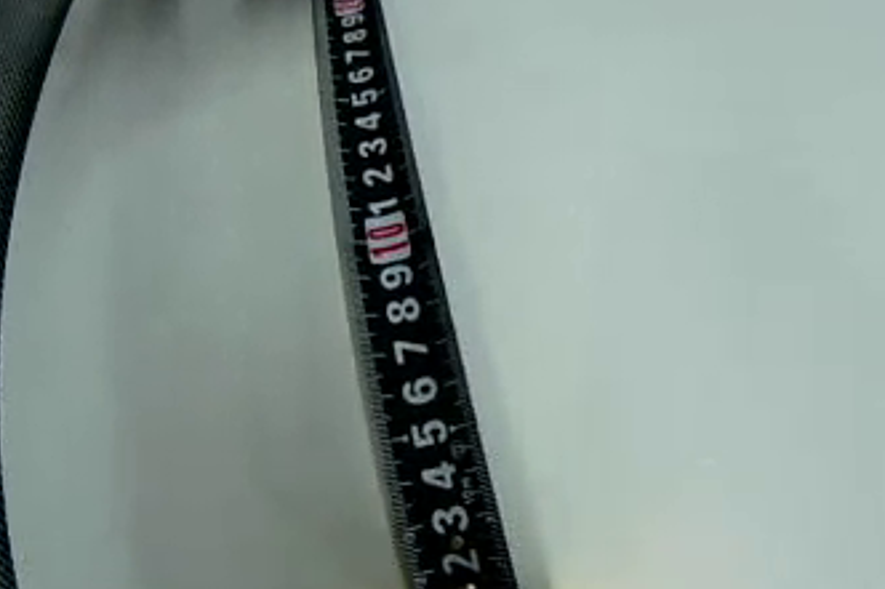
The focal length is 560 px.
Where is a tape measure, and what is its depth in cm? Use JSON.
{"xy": [443, 515], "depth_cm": 11.9}
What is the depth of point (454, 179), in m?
0.158
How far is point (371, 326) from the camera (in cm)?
13.1
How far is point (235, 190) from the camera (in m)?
0.163
